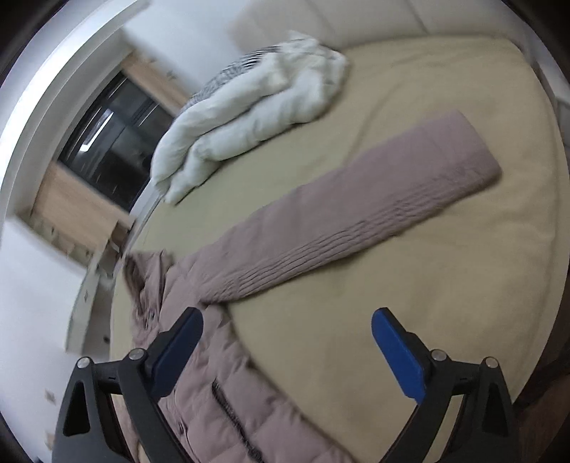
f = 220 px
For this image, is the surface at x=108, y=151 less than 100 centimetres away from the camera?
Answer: Nope.
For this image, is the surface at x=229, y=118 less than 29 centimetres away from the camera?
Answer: Nope.
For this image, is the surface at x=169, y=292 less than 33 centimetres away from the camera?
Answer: Nope.
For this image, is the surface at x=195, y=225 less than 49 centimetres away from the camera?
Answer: Nope.
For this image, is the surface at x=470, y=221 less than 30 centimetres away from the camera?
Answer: Yep.
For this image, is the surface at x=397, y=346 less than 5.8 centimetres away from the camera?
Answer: Nope.
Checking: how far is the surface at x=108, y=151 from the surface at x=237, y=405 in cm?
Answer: The distance is about 343.8 centimetres.
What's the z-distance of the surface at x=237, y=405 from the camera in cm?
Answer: That's 18.2 centimetres.
